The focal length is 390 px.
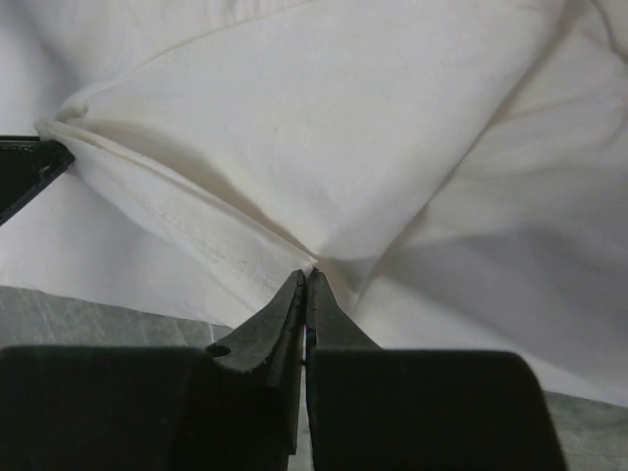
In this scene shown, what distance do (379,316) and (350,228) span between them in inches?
1.76

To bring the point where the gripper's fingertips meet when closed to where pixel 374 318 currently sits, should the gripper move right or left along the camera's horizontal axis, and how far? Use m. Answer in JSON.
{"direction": "right", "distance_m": 0.028}

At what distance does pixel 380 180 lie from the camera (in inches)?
5.28

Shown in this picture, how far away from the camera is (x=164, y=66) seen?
16.7 centimetres

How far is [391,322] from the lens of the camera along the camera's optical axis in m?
0.164

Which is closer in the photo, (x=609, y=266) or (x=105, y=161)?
(x=609, y=266)

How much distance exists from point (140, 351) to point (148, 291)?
0.259 metres

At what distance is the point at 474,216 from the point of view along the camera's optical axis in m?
0.130

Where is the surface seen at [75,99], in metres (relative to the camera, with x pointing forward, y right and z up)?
(0.200, -0.129, 0.070)

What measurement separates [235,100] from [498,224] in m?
0.110

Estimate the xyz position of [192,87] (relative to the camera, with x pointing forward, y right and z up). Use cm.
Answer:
(16.4, -5.5, 6.2)

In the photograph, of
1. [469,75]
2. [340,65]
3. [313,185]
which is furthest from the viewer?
[313,185]

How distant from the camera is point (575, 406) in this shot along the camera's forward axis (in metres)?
0.139

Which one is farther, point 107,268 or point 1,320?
point 1,320

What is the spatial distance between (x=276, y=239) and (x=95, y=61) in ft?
0.462

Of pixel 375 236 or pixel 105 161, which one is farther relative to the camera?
pixel 105 161

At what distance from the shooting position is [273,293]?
16.7 centimetres

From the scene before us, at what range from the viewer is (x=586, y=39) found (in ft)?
0.328

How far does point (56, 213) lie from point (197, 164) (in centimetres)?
21.0

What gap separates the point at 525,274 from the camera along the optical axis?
13.0cm

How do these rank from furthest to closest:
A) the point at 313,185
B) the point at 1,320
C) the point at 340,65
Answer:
1. the point at 1,320
2. the point at 313,185
3. the point at 340,65

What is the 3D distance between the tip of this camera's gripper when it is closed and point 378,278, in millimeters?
30

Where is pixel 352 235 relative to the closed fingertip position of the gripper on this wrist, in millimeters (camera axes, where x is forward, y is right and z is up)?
(-2, 17, 18)

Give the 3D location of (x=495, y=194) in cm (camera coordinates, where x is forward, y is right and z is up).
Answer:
(12.3, 5.6, 1.2)

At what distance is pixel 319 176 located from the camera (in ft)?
0.481

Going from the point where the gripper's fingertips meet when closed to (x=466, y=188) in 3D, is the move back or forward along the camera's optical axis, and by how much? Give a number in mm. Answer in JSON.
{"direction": "back", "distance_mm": 22}

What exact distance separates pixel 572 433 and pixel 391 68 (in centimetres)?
14.7
